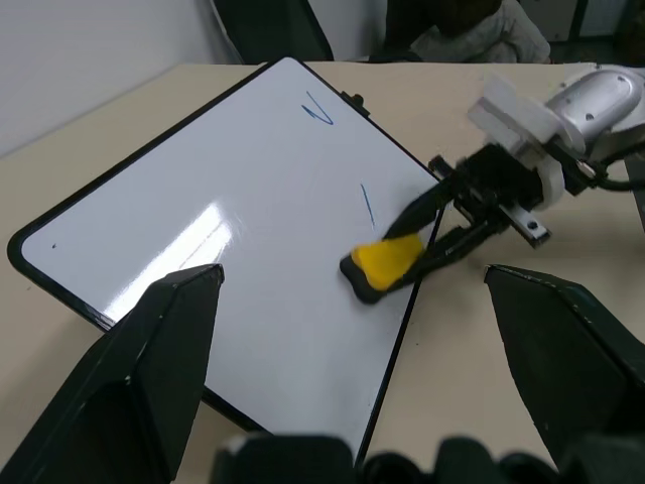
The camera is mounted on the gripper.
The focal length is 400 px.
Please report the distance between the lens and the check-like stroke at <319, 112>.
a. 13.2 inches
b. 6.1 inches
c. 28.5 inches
a
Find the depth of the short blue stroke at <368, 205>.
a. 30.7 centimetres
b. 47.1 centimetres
a
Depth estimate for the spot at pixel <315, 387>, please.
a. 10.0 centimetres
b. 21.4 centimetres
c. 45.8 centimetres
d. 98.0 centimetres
b
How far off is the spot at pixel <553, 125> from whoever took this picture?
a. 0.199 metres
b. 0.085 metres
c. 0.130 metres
a
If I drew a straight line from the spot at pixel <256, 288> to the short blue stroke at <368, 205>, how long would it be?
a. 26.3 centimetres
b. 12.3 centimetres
b
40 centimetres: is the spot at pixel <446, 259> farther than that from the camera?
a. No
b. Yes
a
